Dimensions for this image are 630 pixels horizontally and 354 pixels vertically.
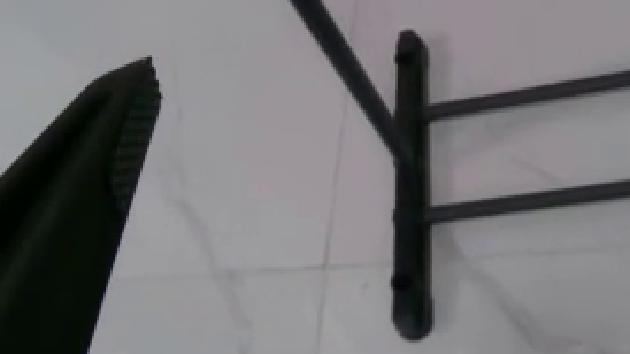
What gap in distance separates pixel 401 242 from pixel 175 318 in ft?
1.00

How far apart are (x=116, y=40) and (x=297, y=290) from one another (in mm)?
601

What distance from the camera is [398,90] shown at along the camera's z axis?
939mm

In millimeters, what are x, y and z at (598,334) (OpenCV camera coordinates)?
(282, 155, 731)

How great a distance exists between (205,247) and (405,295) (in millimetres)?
298

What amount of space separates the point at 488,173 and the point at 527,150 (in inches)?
2.08

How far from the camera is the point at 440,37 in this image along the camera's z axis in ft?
3.24

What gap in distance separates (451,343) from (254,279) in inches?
10.28

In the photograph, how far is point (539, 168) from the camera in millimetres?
838

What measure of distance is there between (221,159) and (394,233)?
0.31m

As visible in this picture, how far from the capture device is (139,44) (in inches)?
47.75

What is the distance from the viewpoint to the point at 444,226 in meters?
0.85

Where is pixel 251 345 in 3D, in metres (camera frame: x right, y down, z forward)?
(-0.068, 0.191, 0.886)

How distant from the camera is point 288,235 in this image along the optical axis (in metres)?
0.94

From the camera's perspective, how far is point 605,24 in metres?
0.89

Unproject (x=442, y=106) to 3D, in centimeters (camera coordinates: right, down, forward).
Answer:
(16.3, -8.9, 92.5)

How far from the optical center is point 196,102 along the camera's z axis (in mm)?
1116

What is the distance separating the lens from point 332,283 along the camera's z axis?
0.88 metres
